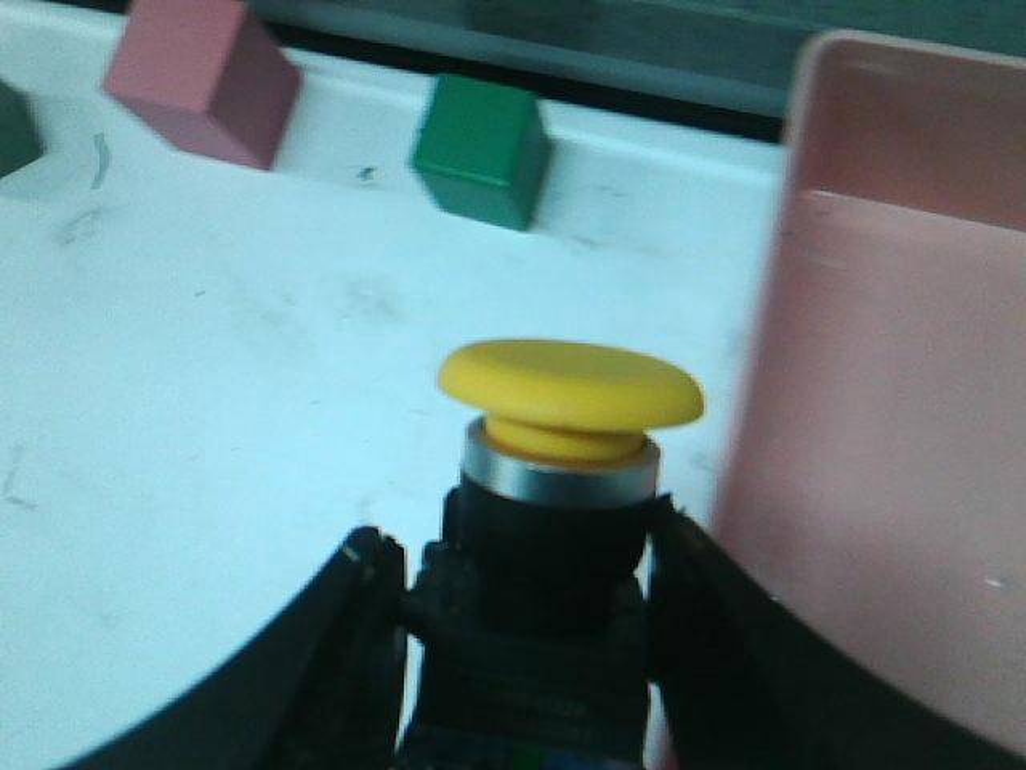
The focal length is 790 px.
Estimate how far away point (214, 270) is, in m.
0.40
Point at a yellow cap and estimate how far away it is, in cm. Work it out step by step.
Position in the image: (565, 401)
Opposite edges: (455, 397), (703, 407)
Span in pixels = √((703 - 455)² + (407 - 397)²) = 248 px
True span ≈ 3.3 cm
Depth = focal length · true span / span in pixels = 790 · 3.3 / 248 = 10.5 cm
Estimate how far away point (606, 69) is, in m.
0.37
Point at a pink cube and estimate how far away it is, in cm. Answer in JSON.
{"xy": [197, 68], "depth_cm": 35.6}
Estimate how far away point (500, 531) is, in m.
0.10
